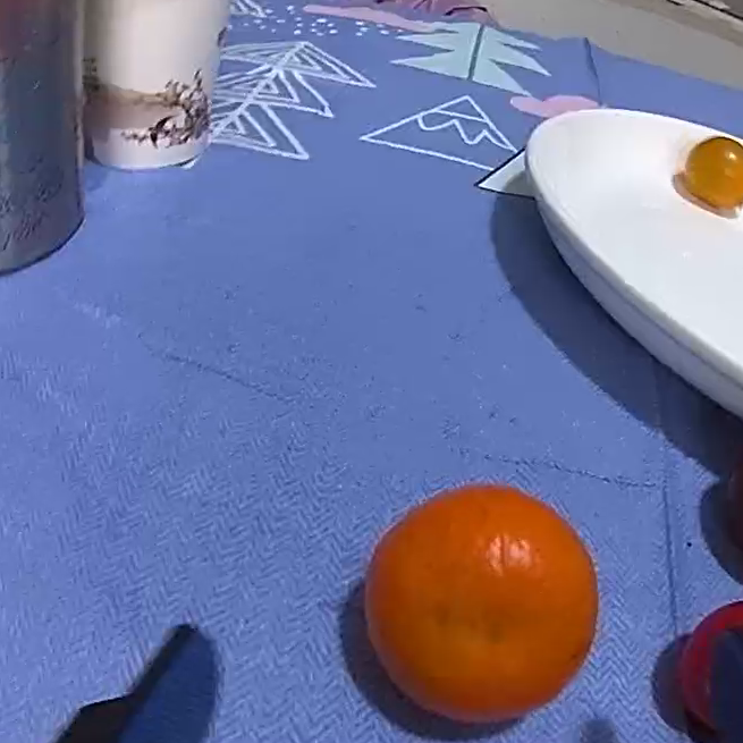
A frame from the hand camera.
In terms of width, is the orange located at [480, 591] larger than 100 mm? (Y/N)
Answer: N
Horizontally, relative to the orange located at [480, 591], is the paper cup left or right in the picture?
Answer: left
With respect to the camera, is the orange located at [480, 591] moved farther or closer when it's brought to the paper cup?
Answer: farther
To bring the orange located at [480, 591] over to the paper cup, does the robot need to move it down or up in the image?
Answer: up
